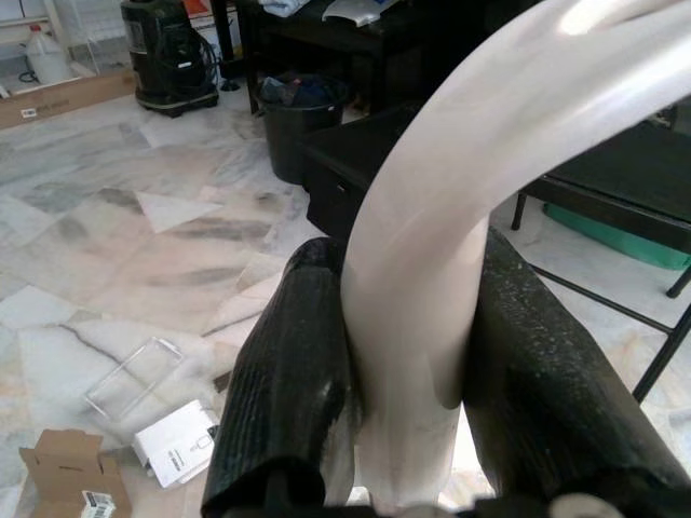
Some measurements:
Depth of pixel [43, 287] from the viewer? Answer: About 1054 mm
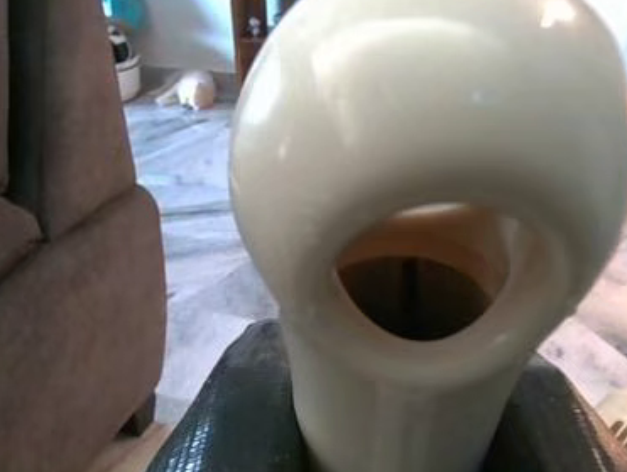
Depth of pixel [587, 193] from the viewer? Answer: About 78 mm
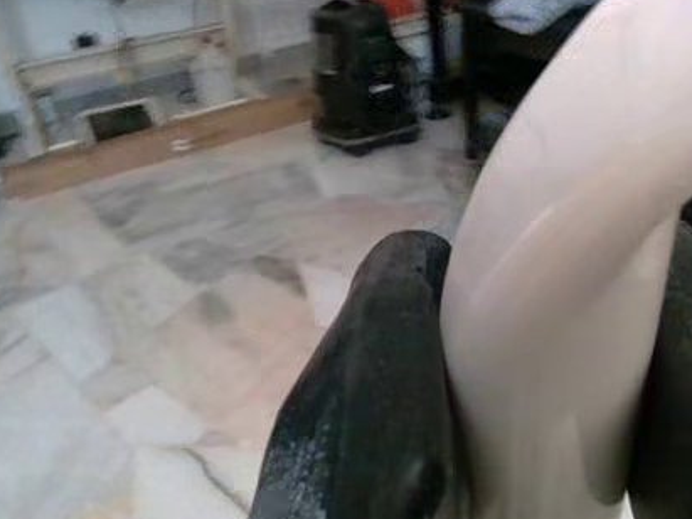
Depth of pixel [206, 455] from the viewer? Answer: About 1125 mm
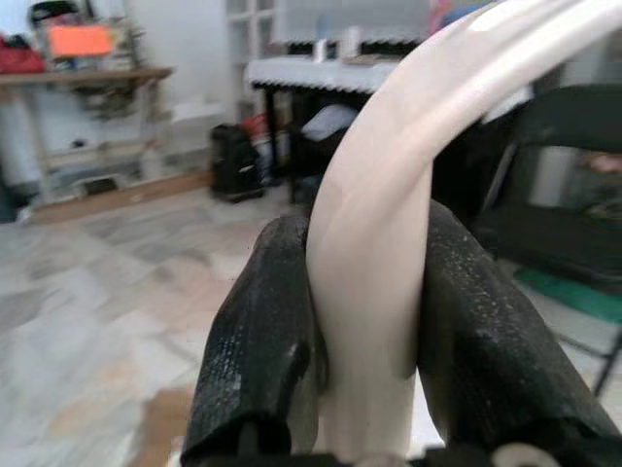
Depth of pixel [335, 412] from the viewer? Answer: About 78 mm
